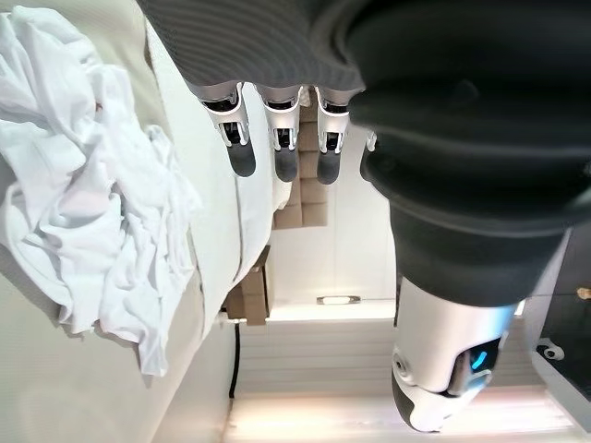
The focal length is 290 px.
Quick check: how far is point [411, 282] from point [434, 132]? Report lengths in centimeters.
Approximately 3.3 cm
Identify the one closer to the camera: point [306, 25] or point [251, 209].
Point [306, 25]
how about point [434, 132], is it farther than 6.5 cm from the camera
No
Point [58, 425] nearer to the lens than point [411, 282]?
No
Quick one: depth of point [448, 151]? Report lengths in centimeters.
Approximately 4.9 cm
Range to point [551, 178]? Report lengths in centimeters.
Approximately 4.8 cm
